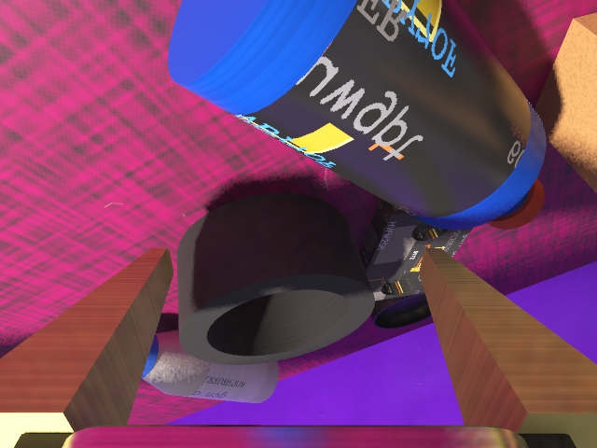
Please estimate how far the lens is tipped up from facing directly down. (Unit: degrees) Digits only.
53
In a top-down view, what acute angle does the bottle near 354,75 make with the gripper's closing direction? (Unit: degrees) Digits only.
42
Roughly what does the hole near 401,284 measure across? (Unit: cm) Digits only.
3
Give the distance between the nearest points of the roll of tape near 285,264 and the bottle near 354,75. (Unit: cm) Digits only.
4
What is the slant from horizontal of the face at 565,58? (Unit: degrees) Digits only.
90
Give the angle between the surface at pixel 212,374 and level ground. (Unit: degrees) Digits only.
51
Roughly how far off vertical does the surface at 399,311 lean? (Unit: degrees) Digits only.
88
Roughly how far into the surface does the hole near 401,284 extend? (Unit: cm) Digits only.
1
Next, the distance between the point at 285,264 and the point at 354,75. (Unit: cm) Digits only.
10
